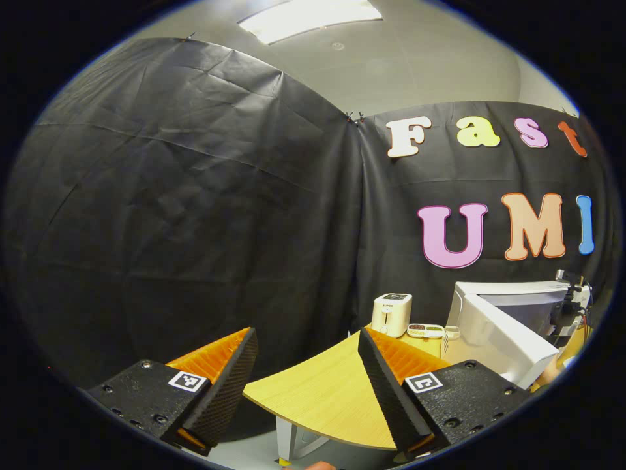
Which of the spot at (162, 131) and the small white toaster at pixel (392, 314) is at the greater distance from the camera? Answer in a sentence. From the camera's viewpoint, the farther of the spot at (162, 131) and the small white toaster at pixel (392, 314) is the small white toaster at pixel (392, 314).
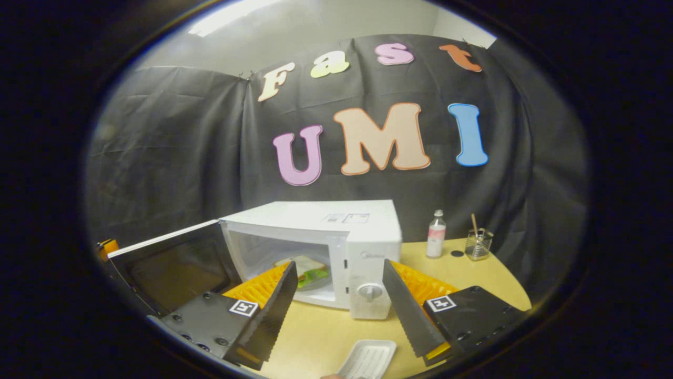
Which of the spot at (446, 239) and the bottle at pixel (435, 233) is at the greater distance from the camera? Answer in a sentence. From the camera's viewpoint, the farther of the spot at (446, 239) and the bottle at pixel (435, 233) is the spot at (446, 239).
